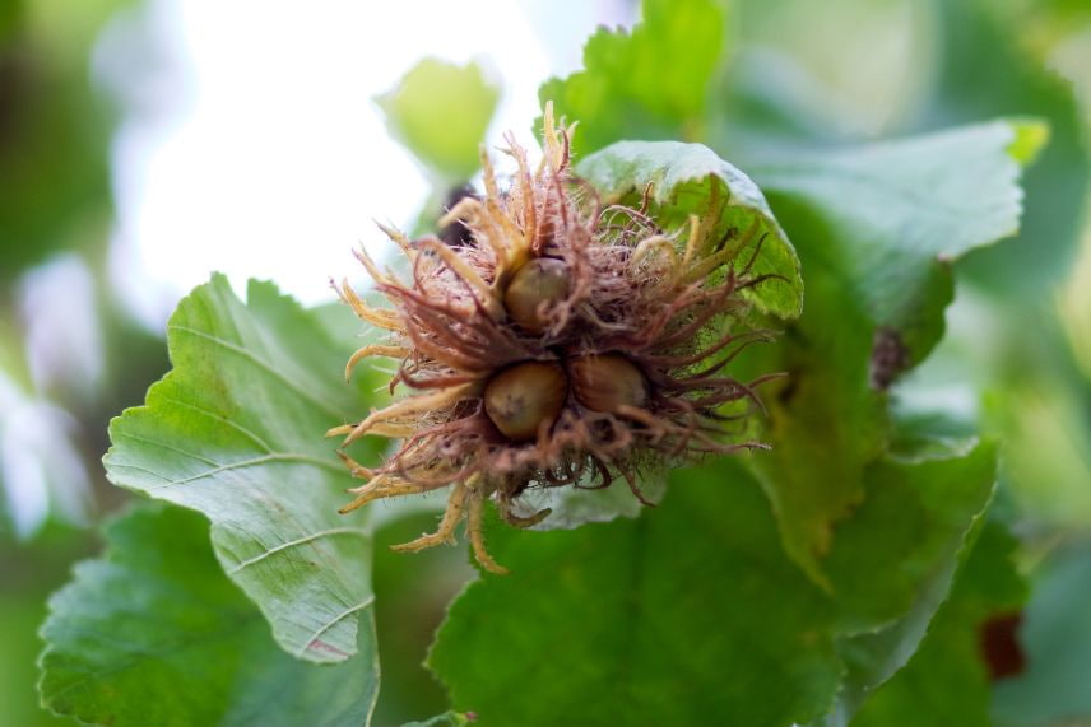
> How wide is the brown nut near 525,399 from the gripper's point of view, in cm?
Probably around 1.3 centimetres.
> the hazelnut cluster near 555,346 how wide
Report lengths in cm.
That'd be about 6.9 centimetres.
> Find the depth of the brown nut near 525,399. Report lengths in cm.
Its depth is about 25.6 centimetres.
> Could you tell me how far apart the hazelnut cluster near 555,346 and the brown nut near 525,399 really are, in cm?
It's about 0.9 centimetres.
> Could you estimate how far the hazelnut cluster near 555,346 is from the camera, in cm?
Estimated at 25.9 centimetres.
